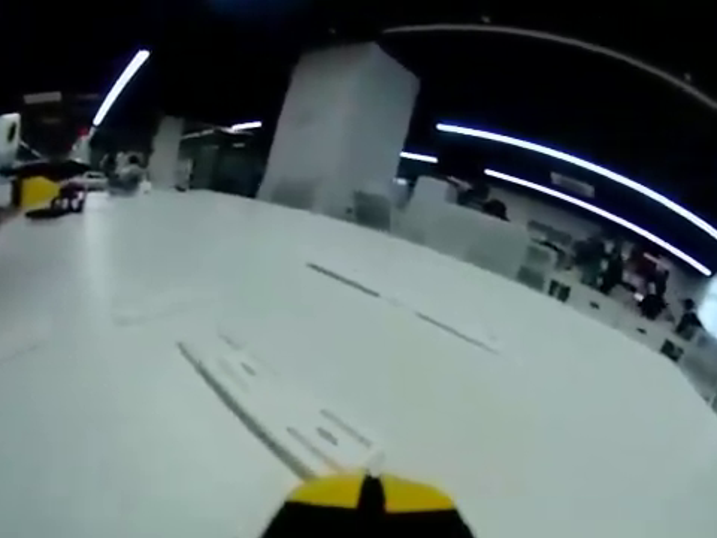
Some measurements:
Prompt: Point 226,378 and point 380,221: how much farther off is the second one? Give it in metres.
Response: 2.345 m.

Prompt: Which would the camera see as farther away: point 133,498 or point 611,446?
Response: Point 611,446.

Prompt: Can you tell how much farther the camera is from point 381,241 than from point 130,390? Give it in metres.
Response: 0.613 m.

